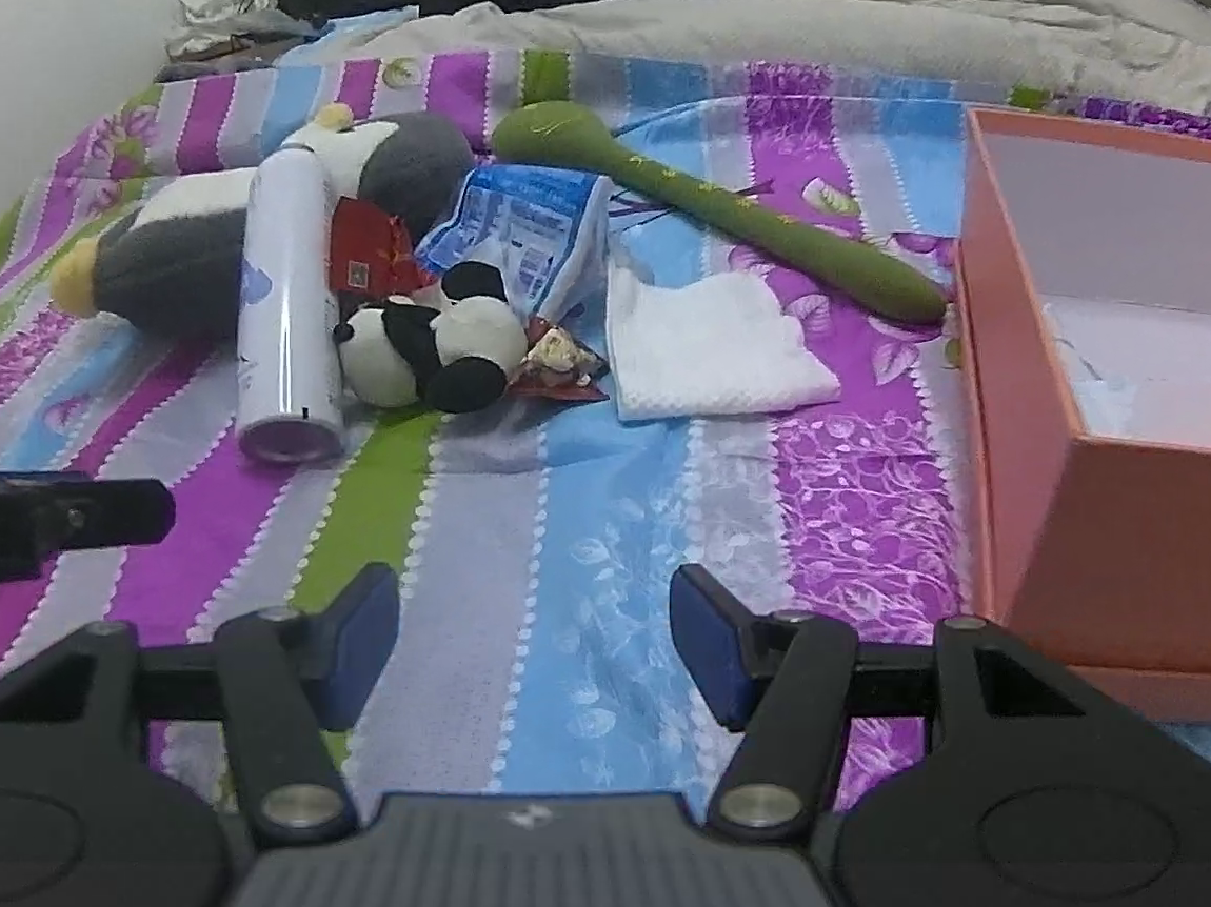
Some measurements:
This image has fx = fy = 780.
Roughly how long would you say the panda plush at (x=448, y=354) is? Reply in plain English. Answer: That's around 101 mm.
Compute the depth of the white tube at (x=290, y=373) in camera coordinates. Reply in plain English. Answer: The depth is 397 mm.
In the actual world, the white tube at (x=290, y=373) is how far from the panda plush at (x=448, y=354)? Reply in plain English. Answer: Somewhere around 84 mm.
